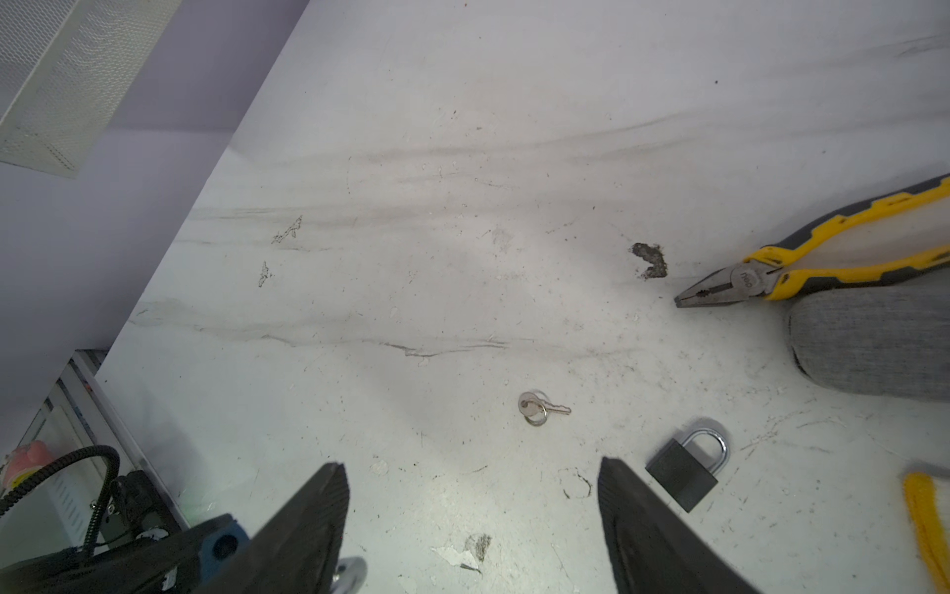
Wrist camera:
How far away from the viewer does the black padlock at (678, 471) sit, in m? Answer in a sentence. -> Seen from the camera, the black padlock at (678, 471) lies at a depth of 0.220 m.
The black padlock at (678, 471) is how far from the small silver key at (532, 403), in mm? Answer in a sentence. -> As the crow flies, the small silver key at (532, 403) to the black padlock at (678, 471) is 102 mm.
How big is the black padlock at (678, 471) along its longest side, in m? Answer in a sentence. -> The estimated length of the black padlock at (678, 471) is 0.051 m.
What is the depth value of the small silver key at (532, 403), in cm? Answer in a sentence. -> Along the camera's viewing axis, the small silver key at (532, 403) is 26.5 cm out.
